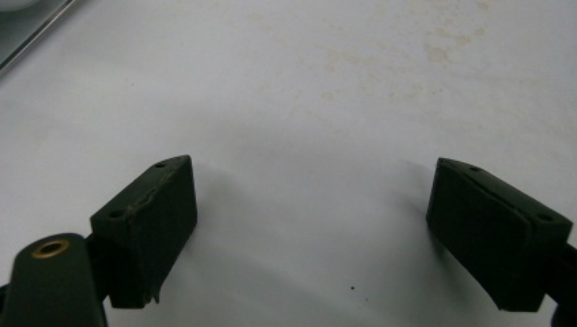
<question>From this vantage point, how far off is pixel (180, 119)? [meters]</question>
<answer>Approximately 0.135 metres</answer>
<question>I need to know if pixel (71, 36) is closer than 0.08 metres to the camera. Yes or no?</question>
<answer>No</answer>
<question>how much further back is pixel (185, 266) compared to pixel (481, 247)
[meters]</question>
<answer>Approximately 0.024 metres</answer>
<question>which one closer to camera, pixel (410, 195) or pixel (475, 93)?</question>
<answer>Pixel (410, 195)</answer>
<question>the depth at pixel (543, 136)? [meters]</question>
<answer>Approximately 0.129 metres</answer>
